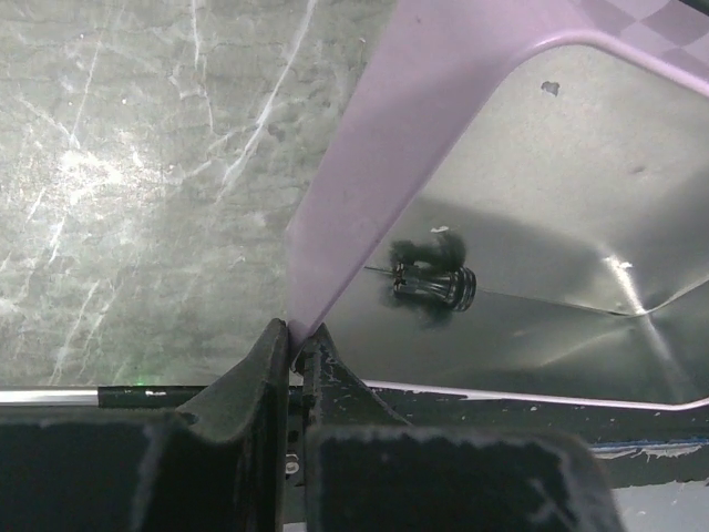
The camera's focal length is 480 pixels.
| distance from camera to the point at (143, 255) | 0.214 m |
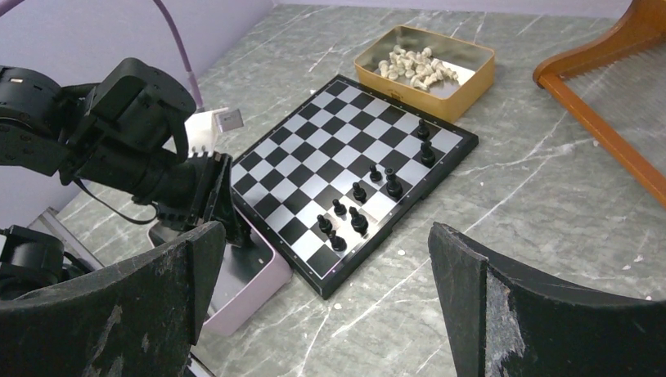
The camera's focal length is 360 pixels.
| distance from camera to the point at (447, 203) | 0.428 m |
